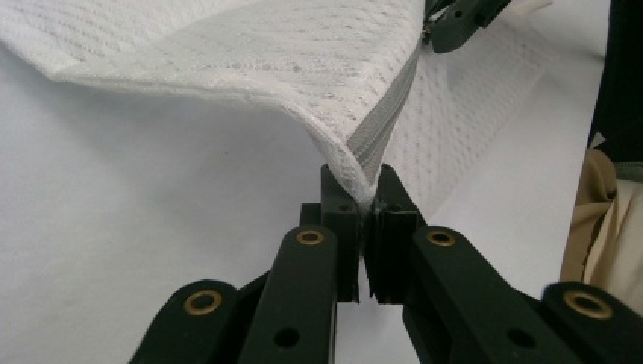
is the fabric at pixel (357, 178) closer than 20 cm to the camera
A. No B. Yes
B. Yes
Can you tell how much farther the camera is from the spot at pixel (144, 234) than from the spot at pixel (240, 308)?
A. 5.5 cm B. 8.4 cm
A. 5.5 cm
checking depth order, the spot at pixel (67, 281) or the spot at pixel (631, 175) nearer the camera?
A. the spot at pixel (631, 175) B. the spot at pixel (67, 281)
B. the spot at pixel (67, 281)
